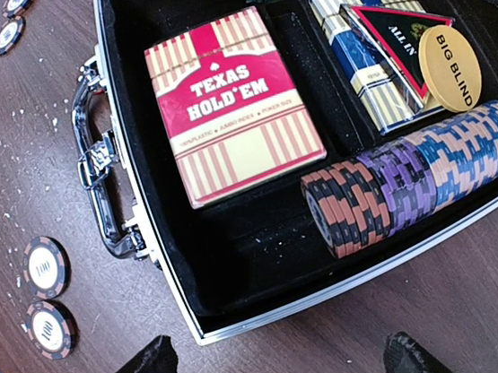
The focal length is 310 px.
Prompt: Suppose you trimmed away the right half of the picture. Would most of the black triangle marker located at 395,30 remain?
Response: no

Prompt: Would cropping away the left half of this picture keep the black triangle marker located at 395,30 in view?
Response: yes

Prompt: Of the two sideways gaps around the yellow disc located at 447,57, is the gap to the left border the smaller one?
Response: no

